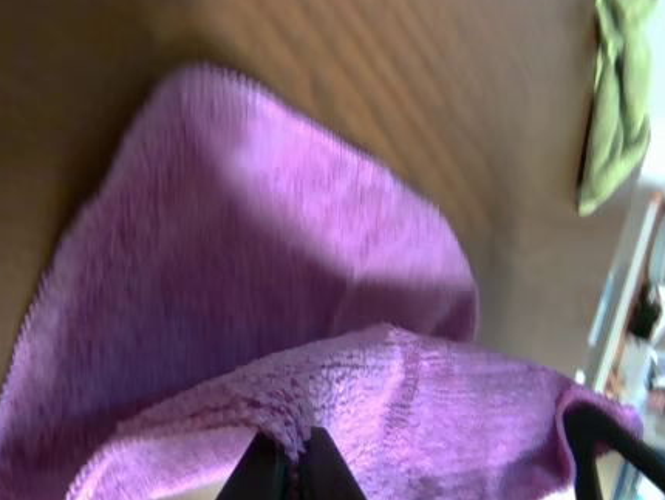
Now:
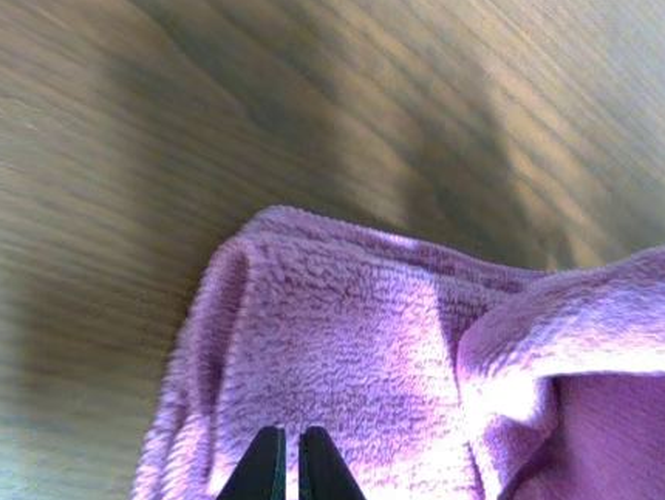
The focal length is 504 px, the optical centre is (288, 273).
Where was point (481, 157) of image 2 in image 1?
[352, 50]
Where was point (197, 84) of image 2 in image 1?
out of view
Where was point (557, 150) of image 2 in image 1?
[412, 54]
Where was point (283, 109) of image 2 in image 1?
out of view
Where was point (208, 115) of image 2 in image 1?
out of view
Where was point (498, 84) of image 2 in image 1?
out of view
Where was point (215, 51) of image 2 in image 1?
out of view
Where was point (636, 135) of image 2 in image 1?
[471, 49]
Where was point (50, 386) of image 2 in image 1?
out of view
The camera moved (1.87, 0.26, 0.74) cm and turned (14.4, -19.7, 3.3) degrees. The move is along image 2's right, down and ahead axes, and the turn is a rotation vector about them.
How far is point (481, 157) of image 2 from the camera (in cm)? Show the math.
In image 1: (352, 50)
Lens distortion: small
Corrected for the turn = (352, 50) rotated by (-14.4, 19.7, -3.3) degrees = (521, 167)
Disparity in x = 521 - 481 = 40 px
Pixels from centre = 521 - 288 = 233 px
Depth = (focal length · move right - pixels from centre · move ahead) / disparity = (504 · 1.87 - 233 · 0.74) / 40 = (942.48 - 172.42) / 40 = 770.06 / 40 = 19.3 cm
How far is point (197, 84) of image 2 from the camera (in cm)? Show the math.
In image 1: out of view, so can't triangulate
Depth by eye ≈ 14.3 cm
